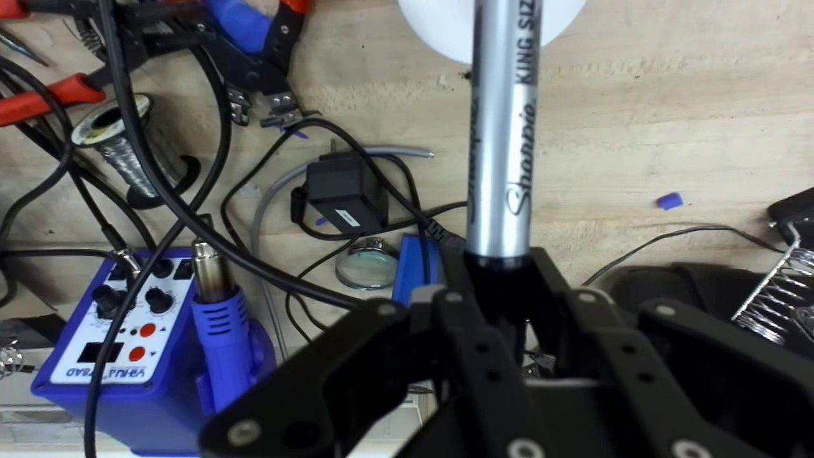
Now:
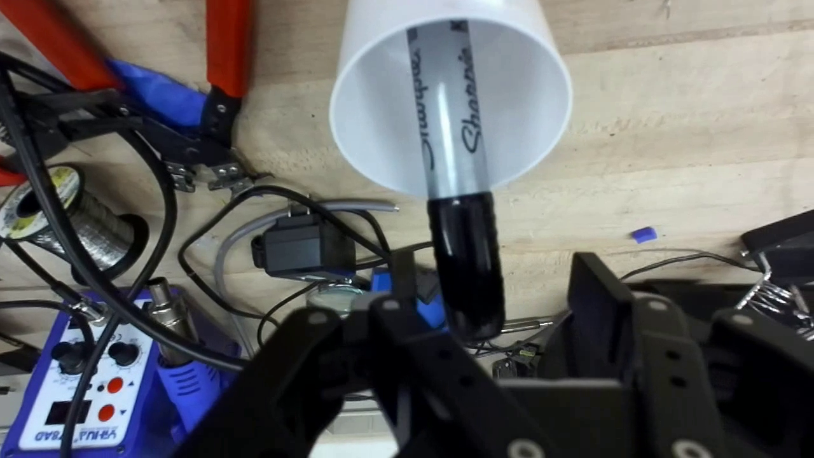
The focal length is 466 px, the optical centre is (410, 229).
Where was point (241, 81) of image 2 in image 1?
[306, 2]
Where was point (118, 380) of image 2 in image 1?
[151, 326]
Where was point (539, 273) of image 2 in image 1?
[566, 249]
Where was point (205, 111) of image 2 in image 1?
[270, 32]
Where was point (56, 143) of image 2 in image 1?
[139, 56]
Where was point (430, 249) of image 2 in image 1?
[459, 212]
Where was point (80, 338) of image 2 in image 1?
[119, 288]
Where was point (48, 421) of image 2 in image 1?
[80, 359]
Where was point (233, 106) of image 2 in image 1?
[295, 28]
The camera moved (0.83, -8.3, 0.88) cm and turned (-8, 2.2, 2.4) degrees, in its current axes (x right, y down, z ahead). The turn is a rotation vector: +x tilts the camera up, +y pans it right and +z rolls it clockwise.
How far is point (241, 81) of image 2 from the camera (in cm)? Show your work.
Match in image 1: (306, 2)
Lens distortion: small
Without the rotation = (306, 2) rotated by (8, -2.2, -2.4) degrees = (266, -82)
Disparity in y = -82 − 81 = -163 px
Pixels from centre = -82 − 229 = -311 px
Depth = (focal length × move down − pixels from centre × move ahead) / disparity = (466 × (-8.3) − (-311) × 0.88) / (-163) = (-3867.8 − (-273.68)) / (-163) = -3594.12 / (-163) = 22.0 cm
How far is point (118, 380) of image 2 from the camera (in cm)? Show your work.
Match in image 1: (151, 326)
Lens distortion: small
Without the rotation = (151, 326) rotated by (8, -2.2, -2.4) degrees = (136, 272)
Disparity in y = 272 − 380 = -108 px
Pixels from centre = 272 − 229 = 43 px
Depth = (focal length × move down − pixels from centre × move ahead) / disparity = (466 × (-8.3) − 43 × 0.88) / (-108) = (-3867.8 − 37.84) / (-108) = -3905.64 / (-108) = 36.2 cm
